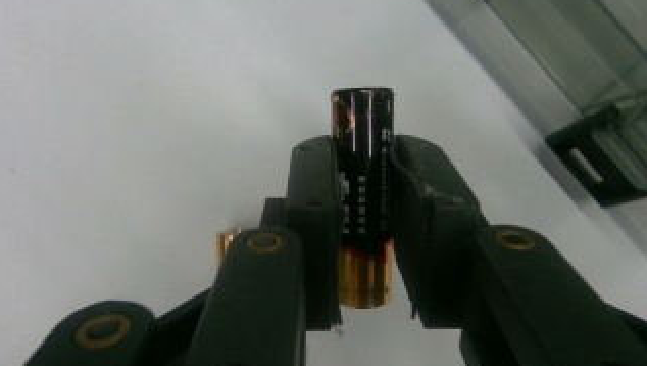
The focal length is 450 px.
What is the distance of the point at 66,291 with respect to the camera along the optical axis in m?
0.145

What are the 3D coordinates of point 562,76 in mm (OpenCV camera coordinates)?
(69, -31, 127)

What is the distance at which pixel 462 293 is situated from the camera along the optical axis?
3.13 inches

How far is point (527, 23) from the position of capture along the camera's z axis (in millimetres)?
122

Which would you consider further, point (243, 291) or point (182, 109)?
point (182, 109)

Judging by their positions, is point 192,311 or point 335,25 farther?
point 335,25

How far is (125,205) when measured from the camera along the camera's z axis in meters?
0.143

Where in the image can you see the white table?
[82,93]

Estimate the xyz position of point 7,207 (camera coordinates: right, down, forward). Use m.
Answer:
(-0.103, 0.008, 0.145)

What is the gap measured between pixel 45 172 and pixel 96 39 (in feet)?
0.151

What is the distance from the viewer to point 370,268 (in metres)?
0.095

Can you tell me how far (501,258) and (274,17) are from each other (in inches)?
4.12

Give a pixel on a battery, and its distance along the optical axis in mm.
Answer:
[364, 193], 93 mm

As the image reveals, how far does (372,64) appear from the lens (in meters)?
0.138

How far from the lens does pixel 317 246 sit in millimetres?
77

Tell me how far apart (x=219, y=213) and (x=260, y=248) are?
0.073 metres

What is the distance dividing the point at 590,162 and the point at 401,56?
0.063m

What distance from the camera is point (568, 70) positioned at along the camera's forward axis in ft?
0.398

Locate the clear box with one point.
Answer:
(633, 62)

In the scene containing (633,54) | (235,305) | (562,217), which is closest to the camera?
(235,305)
